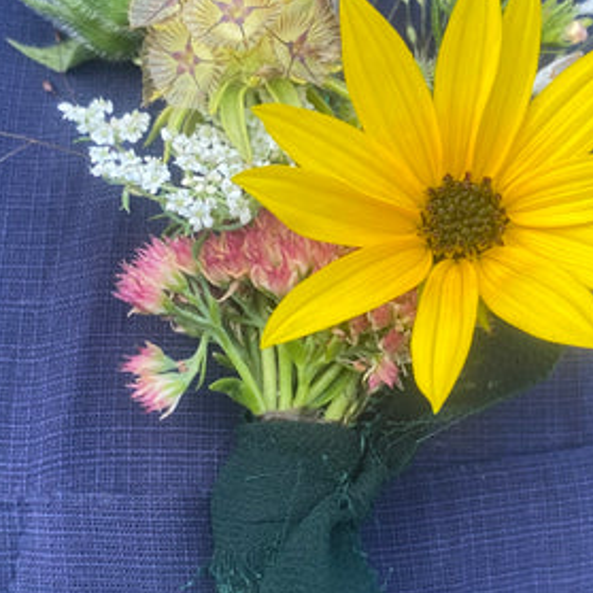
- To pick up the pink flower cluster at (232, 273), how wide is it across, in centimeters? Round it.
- approximately 4 centimeters
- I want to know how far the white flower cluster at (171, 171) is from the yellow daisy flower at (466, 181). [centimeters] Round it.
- approximately 5 centimeters
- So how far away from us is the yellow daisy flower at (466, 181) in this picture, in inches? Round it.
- approximately 9 inches
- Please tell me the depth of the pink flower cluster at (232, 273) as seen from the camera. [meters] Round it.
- approximately 0.24 meters
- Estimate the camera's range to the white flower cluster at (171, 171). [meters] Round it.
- approximately 0.25 meters
